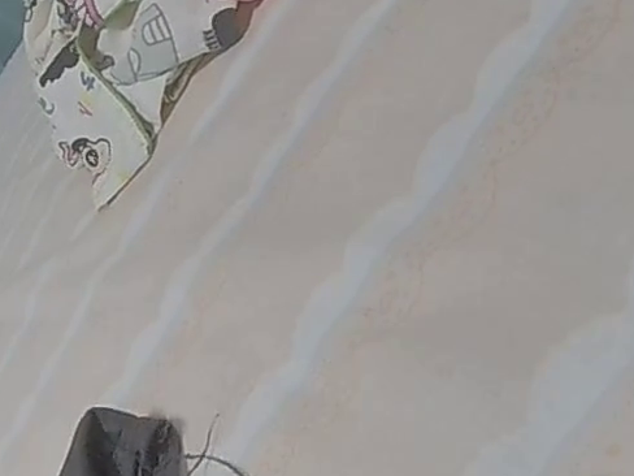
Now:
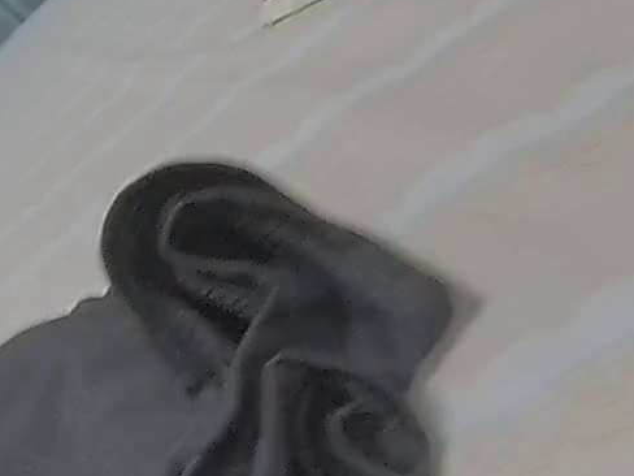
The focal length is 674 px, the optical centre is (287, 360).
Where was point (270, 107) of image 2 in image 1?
[129, 291]
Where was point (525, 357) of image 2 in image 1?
[489, 474]
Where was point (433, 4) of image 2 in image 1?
[250, 128]
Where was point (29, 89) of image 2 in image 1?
out of view
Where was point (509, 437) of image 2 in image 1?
out of view
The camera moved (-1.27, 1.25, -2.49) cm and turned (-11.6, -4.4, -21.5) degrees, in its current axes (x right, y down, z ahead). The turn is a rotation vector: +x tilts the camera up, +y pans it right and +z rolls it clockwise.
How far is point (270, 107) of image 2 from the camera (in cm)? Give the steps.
Match in image 1: (129, 291)
Lens distortion: too large to triangulate
Depth by eye ≈ 30.1 cm
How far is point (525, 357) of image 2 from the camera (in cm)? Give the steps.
Match in image 1: (489, 474)
Lens distortion: too large to triangulate
Depth by eye ≈ 15.3 cm
